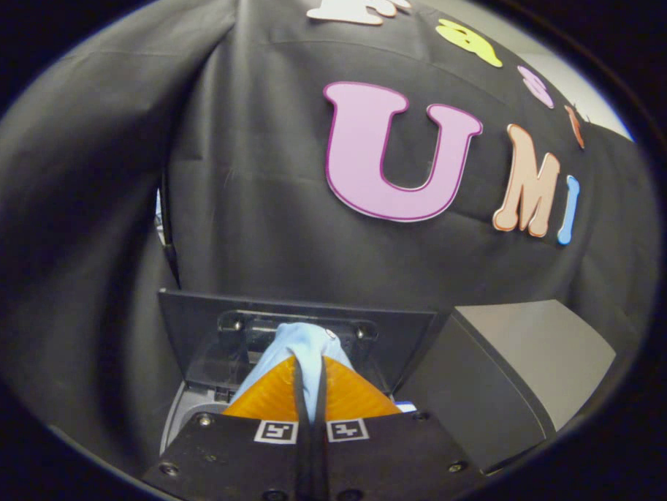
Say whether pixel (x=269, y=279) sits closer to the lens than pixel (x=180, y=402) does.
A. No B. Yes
A

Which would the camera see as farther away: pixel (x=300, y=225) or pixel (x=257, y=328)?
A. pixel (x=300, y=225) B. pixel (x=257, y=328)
A

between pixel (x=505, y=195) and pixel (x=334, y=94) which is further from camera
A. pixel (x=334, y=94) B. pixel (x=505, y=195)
B

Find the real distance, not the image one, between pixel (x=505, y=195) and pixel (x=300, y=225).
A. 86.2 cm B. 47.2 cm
B

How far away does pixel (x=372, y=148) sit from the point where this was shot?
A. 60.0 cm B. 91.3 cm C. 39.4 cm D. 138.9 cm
C

